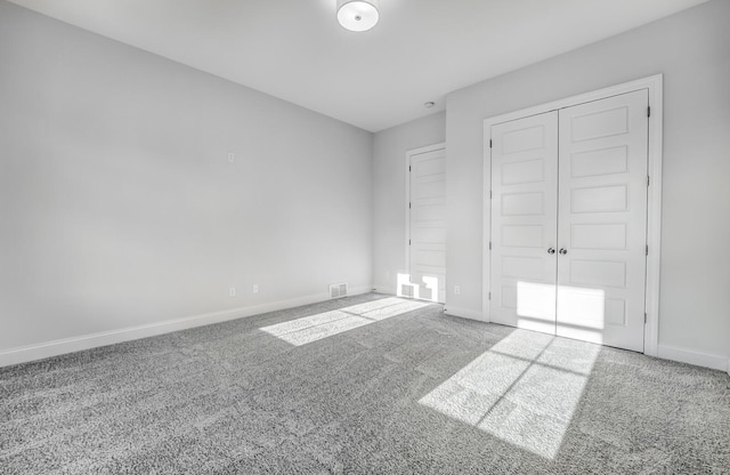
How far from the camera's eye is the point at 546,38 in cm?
297

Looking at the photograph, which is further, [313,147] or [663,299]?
[313,147]

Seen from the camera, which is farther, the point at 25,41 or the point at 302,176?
the point at 302,176

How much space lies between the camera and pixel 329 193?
508 cm

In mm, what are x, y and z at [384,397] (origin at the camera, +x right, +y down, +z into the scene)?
(137, 1101, 2064)

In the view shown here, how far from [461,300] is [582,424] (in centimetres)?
233

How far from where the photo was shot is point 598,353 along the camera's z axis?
283 cm

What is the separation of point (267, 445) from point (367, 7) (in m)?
3.09

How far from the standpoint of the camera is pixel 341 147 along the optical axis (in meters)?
5.26

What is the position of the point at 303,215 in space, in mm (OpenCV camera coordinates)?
(-962, -351, 4734)

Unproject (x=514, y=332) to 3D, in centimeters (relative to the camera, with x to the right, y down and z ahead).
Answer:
(171, 108, 342)

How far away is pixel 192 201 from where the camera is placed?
357 cm

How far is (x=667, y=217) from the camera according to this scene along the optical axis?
269 cm

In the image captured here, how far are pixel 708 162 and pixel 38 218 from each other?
5.78m

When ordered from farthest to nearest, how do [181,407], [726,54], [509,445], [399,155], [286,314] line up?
[399,155], [286,314], [726,54], [181,407], [509,445]

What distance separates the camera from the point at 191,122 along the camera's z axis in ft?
11.7

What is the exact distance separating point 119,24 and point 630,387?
5.27 meters

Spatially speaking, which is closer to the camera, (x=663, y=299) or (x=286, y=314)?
(x=663, y=299)

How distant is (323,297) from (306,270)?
1.87 ft

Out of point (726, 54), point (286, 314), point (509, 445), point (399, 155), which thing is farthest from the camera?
point (399, 155)

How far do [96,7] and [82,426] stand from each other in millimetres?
3254

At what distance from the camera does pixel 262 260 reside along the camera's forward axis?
4.23 m

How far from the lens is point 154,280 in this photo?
3301 millimetres
